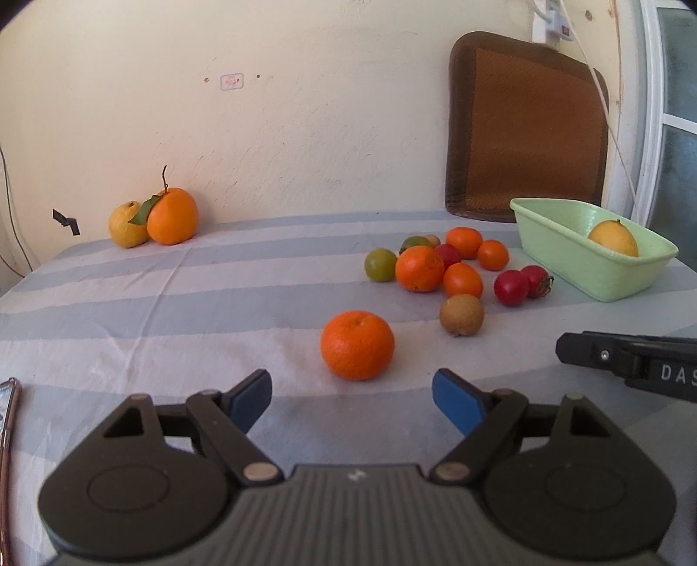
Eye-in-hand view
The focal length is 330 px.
Measured from the camera, point [329, 121] is 426 mm away.
The z-distance from the camera to point [284, 544] is 40 mm.
The image puts point [197, 404] at a depth of 85 mm.
In camera coordinates, point [413, 350] has a depth of 202 mm.
Looking through the camera, point [351, 555] is about 38 mm away.
